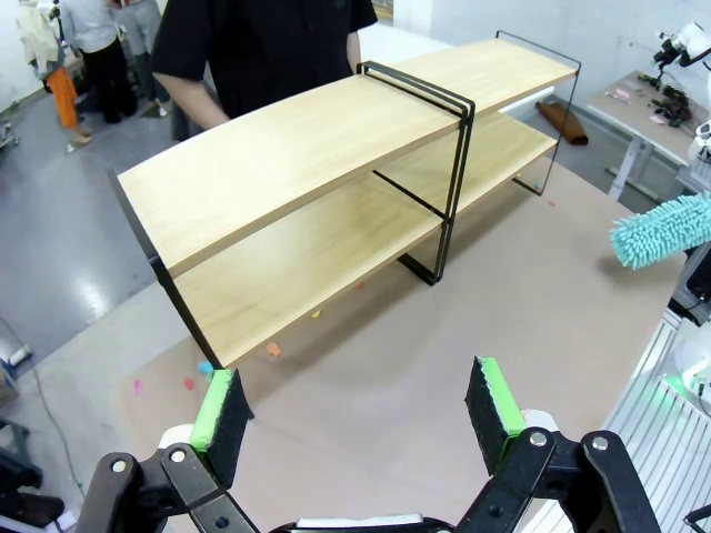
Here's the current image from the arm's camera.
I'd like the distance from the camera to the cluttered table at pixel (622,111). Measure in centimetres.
About 149.7 cm.

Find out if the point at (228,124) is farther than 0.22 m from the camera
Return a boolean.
True

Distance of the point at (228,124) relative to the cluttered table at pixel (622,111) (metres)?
About 1.841 m.

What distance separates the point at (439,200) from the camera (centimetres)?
About 65.6 cm.

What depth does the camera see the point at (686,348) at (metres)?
About 0.709 m.

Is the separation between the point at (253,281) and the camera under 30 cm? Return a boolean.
False

